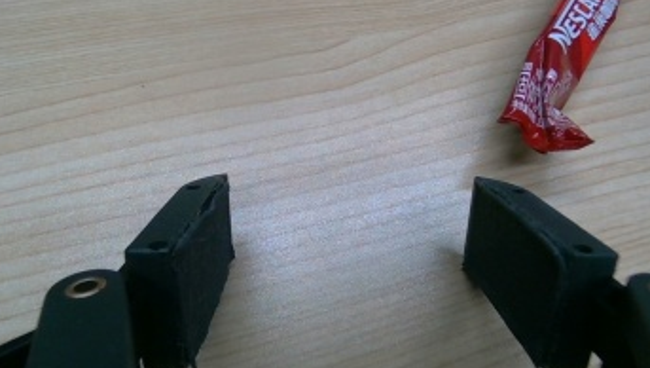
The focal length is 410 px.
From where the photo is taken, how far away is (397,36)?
151 millimetres

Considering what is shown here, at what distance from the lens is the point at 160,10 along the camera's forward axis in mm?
153

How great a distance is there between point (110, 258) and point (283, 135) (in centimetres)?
5.9

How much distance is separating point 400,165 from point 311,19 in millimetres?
69

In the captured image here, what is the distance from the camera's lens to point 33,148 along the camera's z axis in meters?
0.121

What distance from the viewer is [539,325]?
0.069 m

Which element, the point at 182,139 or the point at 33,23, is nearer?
the point at 182,139

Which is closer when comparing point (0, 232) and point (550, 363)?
point (550, 363)

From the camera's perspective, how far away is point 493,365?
0.097 m

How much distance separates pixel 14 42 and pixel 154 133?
7.0cm

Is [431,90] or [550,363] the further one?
[431,90]

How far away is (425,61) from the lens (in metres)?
0.145

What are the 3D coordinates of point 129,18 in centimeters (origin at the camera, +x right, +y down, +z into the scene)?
(-7.3, -6.2, 15.0)

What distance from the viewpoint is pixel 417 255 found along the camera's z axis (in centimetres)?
11.0

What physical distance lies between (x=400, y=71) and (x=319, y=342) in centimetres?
9.2

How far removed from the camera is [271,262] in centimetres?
10.7

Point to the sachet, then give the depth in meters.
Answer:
(563,55), 0.126 meters

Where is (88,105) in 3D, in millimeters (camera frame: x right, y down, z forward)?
(-76, -25, 129)
